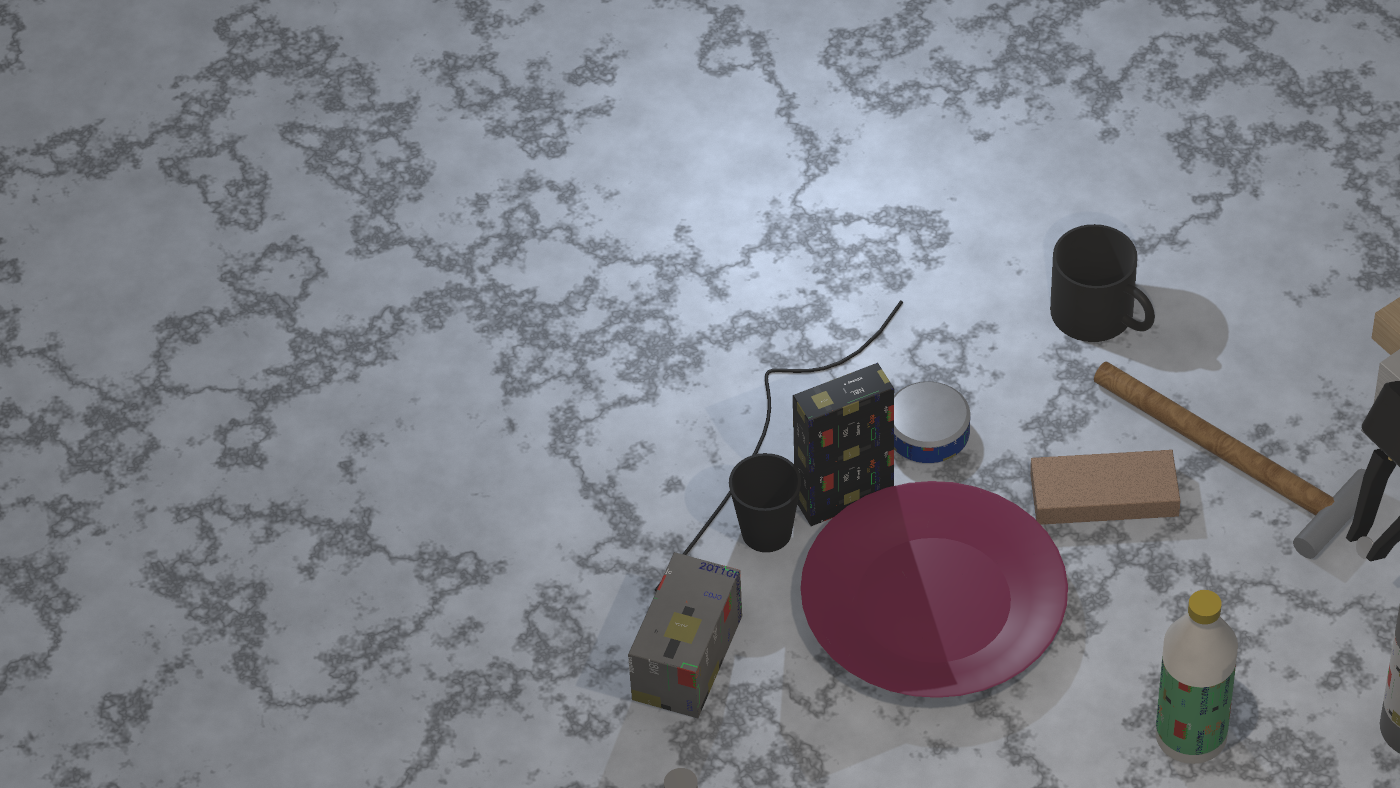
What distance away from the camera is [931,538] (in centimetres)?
407.9

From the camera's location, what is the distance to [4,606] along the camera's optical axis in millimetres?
4071

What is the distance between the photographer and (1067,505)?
4070mm

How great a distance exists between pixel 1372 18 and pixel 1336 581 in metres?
0.771

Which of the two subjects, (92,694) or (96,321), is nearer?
(92,694)

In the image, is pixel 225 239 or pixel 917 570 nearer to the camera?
pixel 917 570

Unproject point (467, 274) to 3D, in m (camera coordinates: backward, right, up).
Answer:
(-4.321, -0.245, 0.126)

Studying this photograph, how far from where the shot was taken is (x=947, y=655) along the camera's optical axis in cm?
399.0

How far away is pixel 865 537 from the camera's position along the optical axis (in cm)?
407.4

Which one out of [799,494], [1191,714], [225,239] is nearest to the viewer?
[1191,714]

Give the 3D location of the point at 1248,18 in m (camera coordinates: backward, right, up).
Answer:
(-4.514, 0.604, 0.414)

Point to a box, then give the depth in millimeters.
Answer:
[843, 441], 4015 millimeters

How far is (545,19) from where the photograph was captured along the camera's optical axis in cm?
455.0

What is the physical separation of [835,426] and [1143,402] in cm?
36.0

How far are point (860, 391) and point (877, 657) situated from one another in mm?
259

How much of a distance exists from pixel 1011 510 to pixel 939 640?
0.535 feet

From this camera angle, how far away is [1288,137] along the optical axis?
4.402 metres

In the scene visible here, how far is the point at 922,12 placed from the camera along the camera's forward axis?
14.885 ft

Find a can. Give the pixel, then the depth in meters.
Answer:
(930, 422), 4.132 meters
